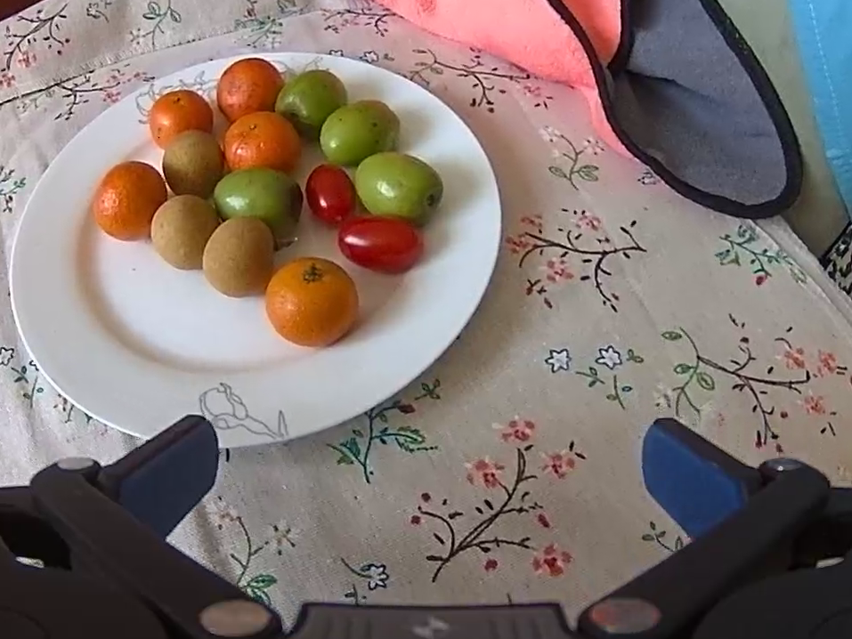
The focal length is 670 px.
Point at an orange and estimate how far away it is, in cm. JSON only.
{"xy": [312, 297], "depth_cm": 21.8}
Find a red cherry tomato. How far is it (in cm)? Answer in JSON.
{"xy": [371, 241], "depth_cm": 24.2}
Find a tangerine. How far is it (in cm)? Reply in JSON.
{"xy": [247, 88], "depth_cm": 28.2}
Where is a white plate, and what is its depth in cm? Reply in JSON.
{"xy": [138, 342], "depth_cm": 23.1}
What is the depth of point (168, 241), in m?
0.240
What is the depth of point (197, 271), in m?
0.252
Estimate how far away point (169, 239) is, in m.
0.239
